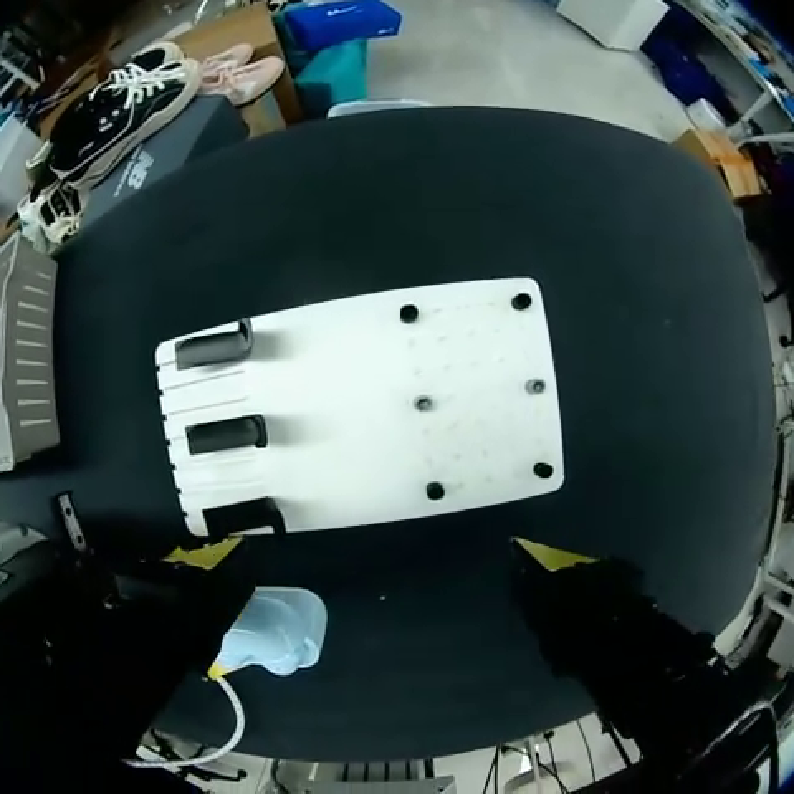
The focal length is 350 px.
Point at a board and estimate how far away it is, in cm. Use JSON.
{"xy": [374, 406], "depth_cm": 23.4}
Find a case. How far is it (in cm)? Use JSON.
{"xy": [270, 631], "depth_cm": 9.2}
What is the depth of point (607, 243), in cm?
22.6
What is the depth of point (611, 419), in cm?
23.6
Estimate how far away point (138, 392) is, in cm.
24.8
